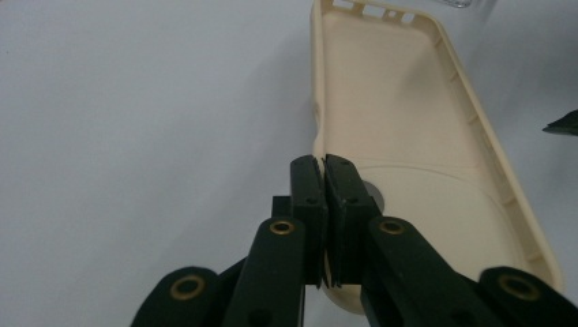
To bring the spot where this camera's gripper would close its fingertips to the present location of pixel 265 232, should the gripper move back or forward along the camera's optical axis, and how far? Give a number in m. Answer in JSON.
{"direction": "back", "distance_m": 0.045}

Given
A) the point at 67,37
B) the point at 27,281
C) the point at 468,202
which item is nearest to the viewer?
the point at 468,202

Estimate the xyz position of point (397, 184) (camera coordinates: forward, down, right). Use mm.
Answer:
(105, 7, 38)

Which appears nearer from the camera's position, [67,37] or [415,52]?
[415,52]

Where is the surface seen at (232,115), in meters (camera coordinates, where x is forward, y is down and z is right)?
(0.203, -0.033, -0.039)

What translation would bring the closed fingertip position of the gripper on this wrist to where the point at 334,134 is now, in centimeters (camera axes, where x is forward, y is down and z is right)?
(0.6, -1.9, 0.9)

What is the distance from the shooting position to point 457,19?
24.5cm

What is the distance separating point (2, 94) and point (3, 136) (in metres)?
0.043

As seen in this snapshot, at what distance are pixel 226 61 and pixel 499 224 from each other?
0.664 feet

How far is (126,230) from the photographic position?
0.545ft

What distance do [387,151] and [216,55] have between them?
0.172m

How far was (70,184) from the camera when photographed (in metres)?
0.182

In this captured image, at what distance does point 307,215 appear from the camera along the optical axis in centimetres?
7.5

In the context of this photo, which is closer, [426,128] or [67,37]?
[426,128]

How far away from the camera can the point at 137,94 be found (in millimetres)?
215

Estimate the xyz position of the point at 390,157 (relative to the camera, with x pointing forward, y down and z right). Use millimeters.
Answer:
(115, -2, 39)

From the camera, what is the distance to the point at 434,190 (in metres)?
0.105

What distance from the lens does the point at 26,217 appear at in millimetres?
172

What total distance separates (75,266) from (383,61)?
0.200 metres

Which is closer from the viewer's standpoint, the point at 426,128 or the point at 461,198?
the point at 461,198

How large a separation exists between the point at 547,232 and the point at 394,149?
115 millimetres

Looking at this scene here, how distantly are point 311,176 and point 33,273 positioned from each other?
0.168m

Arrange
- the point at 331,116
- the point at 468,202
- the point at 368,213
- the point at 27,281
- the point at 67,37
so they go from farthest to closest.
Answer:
1. the point at 67,37
2. the point at 27,281
3. the point at 331,116
4. the point at 468,202
5. the point at 368,213

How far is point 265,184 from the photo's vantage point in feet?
0.580

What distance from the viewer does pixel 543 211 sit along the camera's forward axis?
0.541 feet

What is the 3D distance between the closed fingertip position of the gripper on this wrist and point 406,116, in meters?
0.056

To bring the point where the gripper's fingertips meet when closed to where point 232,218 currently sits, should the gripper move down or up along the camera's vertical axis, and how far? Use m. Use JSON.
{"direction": "down", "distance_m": 0.024}
